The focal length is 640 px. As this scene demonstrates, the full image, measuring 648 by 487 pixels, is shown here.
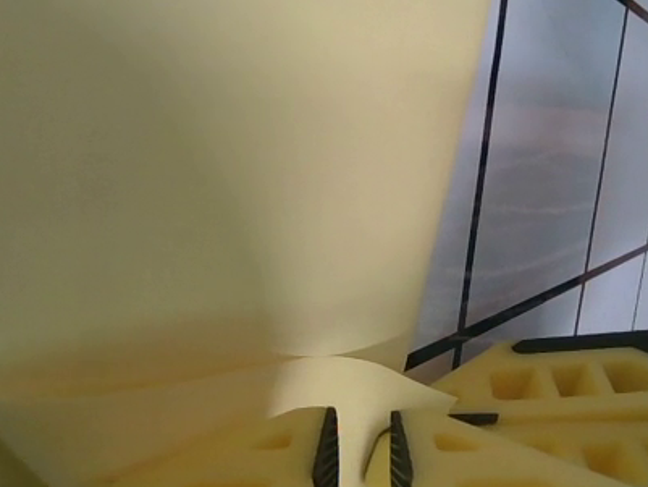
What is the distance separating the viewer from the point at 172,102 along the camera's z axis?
0.079m

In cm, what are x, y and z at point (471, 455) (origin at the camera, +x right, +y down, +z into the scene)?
(1.7, 2.5, 7.6)

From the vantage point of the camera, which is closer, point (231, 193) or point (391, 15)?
point (231, 193)

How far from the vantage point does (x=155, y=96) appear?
0.077 meters

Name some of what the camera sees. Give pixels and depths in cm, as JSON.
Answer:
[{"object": "sheet", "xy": [215, 104], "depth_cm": 8.4}]

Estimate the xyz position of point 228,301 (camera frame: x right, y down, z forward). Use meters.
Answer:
(-0.014, 0.008, 0.093)

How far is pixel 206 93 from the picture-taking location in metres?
0.082

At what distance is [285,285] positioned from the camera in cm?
10.2

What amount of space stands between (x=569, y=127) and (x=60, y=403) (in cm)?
16.6

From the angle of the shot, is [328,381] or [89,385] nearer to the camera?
[89,385]

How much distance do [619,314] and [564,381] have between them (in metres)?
0.179

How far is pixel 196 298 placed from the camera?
0.289ft

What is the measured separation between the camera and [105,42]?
0.232ft

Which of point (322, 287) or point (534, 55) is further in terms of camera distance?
point (534, 55)

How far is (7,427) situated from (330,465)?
0.127ft

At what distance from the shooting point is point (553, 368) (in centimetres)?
13.5

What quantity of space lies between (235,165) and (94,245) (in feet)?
0.074

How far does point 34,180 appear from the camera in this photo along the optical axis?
2.67 inches
